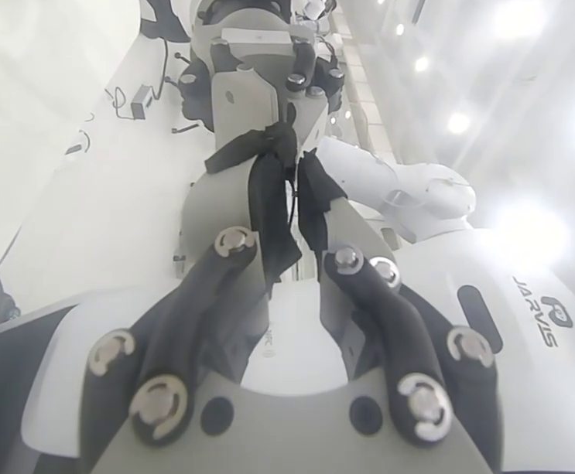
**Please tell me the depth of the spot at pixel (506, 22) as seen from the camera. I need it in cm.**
394.7 centimeters

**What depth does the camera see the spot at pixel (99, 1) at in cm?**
44.2 centimeters

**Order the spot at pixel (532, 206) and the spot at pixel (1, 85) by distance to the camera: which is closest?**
the spot at pixel (1, 85)

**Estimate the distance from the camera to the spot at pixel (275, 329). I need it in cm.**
41.0 centimeters

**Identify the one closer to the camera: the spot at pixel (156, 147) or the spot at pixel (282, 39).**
the spot at pixel (282, 39)

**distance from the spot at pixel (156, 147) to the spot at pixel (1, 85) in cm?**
257.6 centimeters

